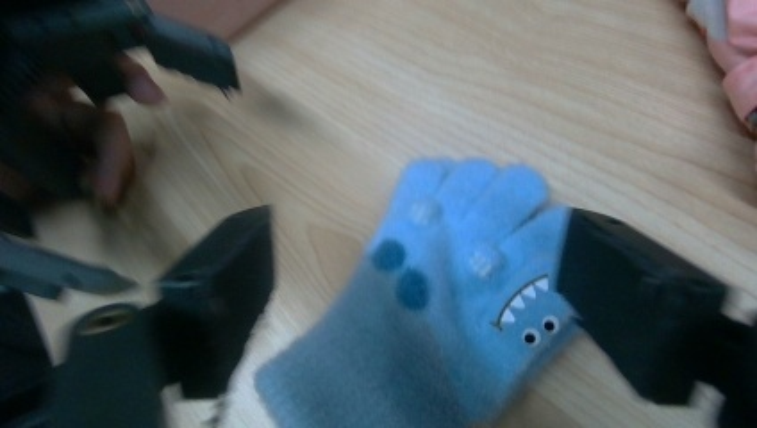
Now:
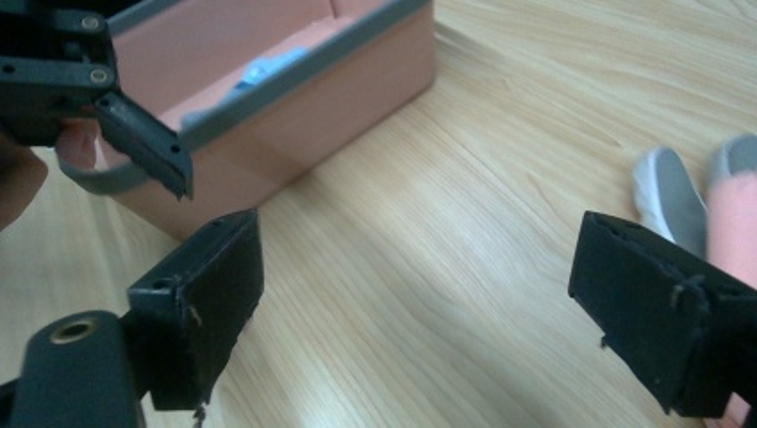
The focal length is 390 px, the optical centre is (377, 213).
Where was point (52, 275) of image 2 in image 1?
hidden
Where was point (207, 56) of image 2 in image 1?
out of view
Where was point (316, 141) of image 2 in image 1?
out of view
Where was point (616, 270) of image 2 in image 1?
on the gripper
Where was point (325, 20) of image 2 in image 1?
out of view
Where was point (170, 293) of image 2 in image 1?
on the gripper
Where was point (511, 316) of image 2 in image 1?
[526, 52]
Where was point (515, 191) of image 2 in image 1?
out of view
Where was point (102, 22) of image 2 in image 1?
moved
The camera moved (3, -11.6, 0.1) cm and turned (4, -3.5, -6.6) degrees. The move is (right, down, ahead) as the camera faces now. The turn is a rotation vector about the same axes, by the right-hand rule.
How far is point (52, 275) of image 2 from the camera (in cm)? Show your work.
Match in image 1: hidden, so can't triangulate
Depth ≈ 28.7 cm
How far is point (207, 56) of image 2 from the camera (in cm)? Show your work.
Match in image 1: out of view, so can't triangulate
Depth ≈ 36.9 cm
